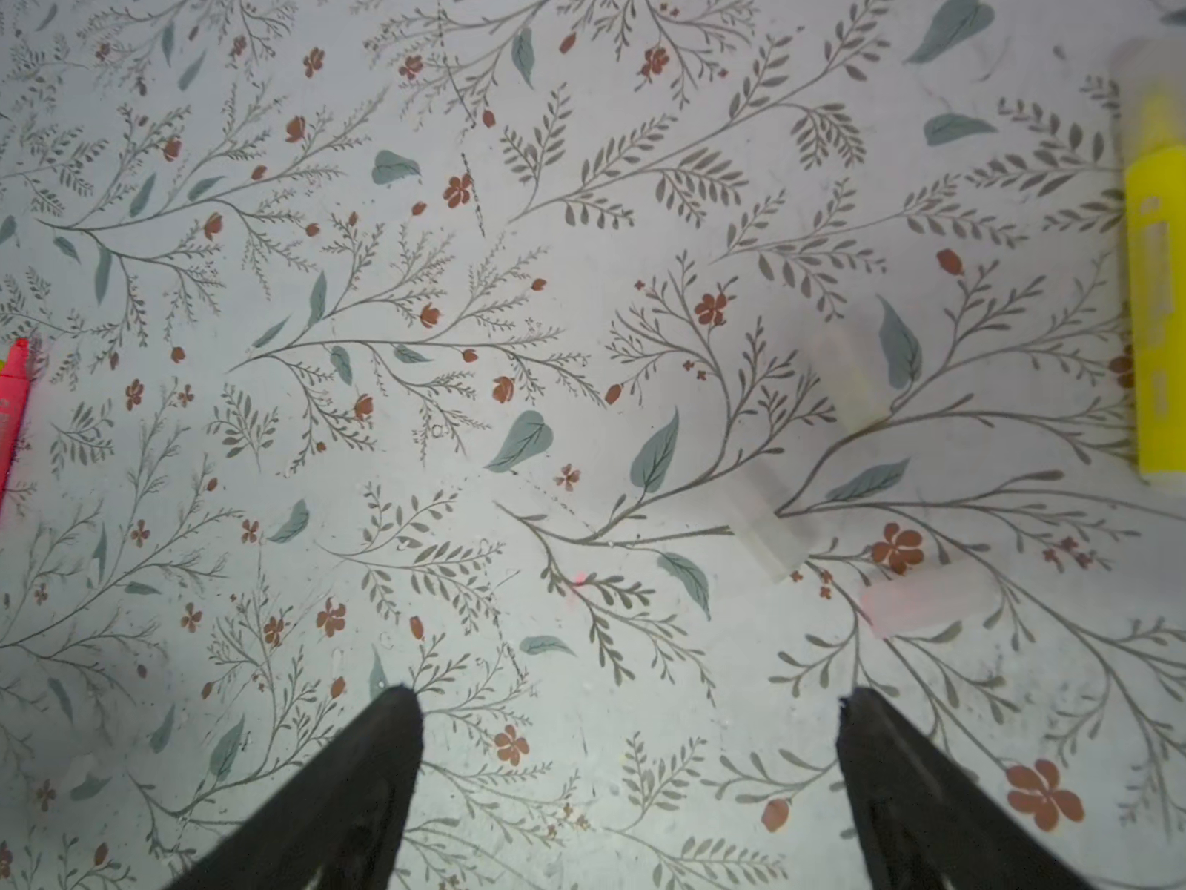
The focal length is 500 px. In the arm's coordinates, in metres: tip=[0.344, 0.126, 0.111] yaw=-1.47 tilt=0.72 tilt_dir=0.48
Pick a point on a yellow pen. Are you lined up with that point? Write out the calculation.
Yellow pen: pixel (1178, 461)
Spot straight below the gripper: (707, 629)
Offset right in the image ≈ 0.138 m
Offset up in the image ≈ 0.050 m
Image right, in the arm's axes = (cos(yaw), sin(yaw)) = (cos(-1.47), sin(-1.47)) = (0.101, -0.995)
Image up, in the arm's axes = (-sin(yaw), cos(yaw)) = (0.995, 0.101)
Move = offset right × image right + offset up × image up = 0.138 × (0.101, -0.995) + 0.050 × (0.995, 0.101) = (0.064, -0.132) m
Goal = tip + move = (0.344, 0.126) + (0.064, -0.132) = (0.408, -0.006) m
Distance to move = √(0.064² + (-0.132)²) = 0.147 m
Lined up (within 0.02 m)? 0.147 ≥ 0.02, so no
